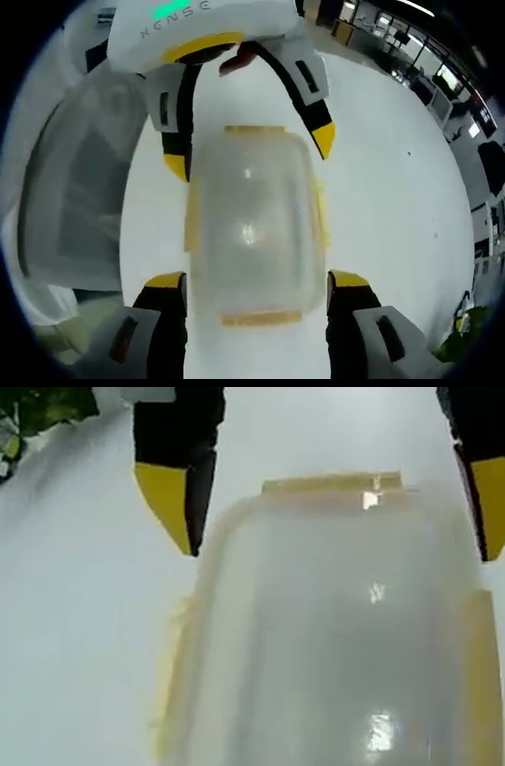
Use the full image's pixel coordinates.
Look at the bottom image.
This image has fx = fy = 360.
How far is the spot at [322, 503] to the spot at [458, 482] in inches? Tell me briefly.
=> ~3.8 inches
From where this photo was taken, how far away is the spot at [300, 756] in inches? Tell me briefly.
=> Approximately 6.3 inches.
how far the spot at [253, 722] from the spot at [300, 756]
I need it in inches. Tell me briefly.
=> It comes to 1.3 inches.
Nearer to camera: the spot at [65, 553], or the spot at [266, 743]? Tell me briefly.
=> That's the spot at [266, 743].
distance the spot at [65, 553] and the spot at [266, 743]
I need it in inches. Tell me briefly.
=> approx 11.7 inches
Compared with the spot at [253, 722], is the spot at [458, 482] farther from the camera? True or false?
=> true
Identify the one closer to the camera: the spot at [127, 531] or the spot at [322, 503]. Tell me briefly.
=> The spot at [322, 503] is in front.
